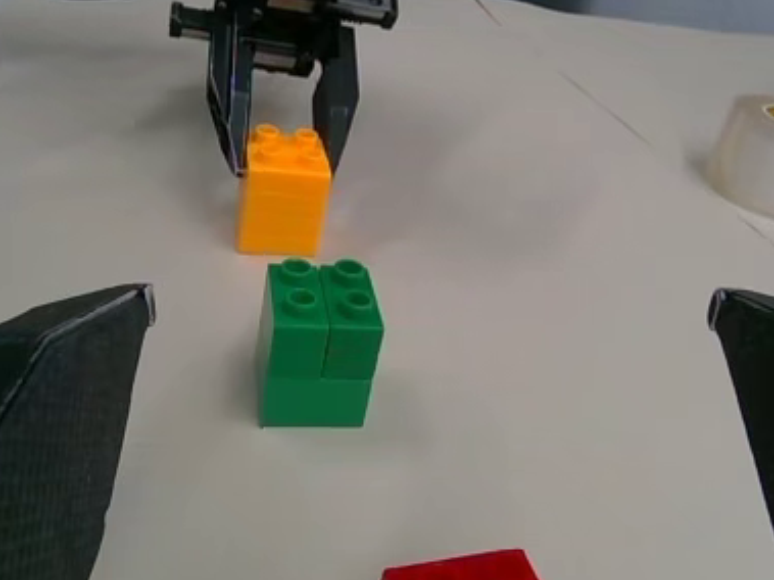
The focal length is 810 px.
For my lab report, what is the width of the green cube at column 346, row 280? Reply in plain English.
Answer: Width-wise, the green cube at column 346, row 280 comes in at 1.5 centimetres.
How far into the scene is the green cube at column 346, row 280, counting from the camera? Reply in plain English.
Answer: The green cube at column 346, row 280 appears at a camera distance of 23.7 centimetres.
